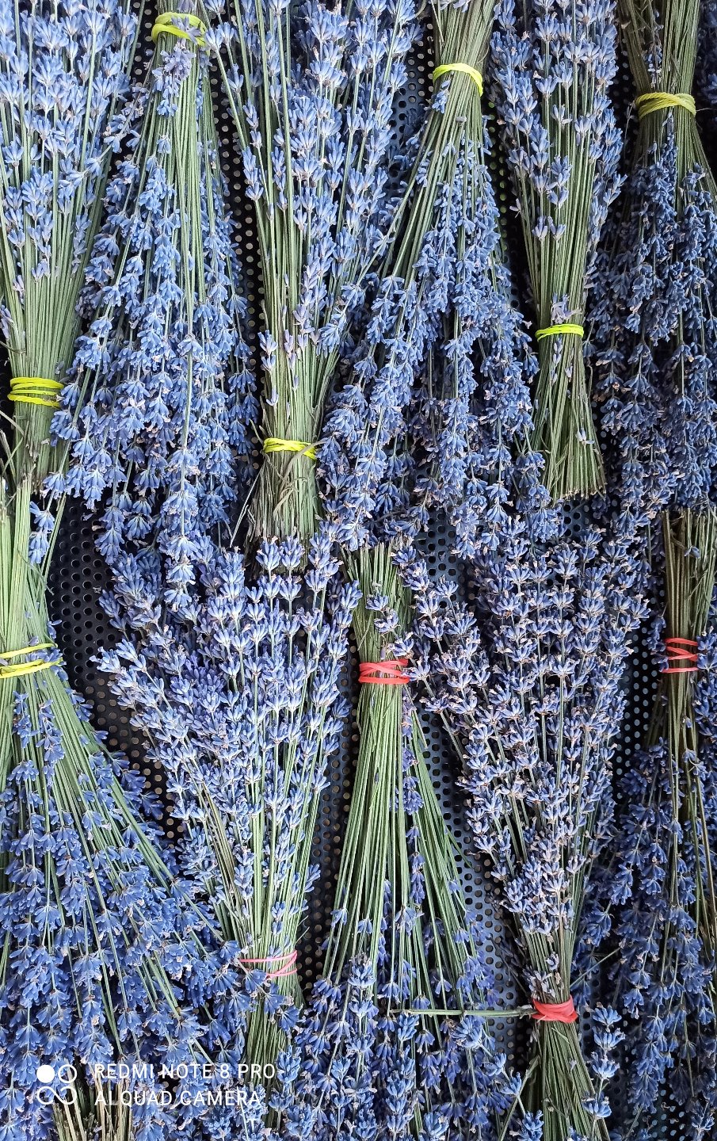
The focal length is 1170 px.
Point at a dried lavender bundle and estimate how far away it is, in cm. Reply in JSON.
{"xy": [243, 747], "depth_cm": 66.1}
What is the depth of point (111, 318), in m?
0.66
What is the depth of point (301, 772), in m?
0.68
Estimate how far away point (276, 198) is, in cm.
67.0
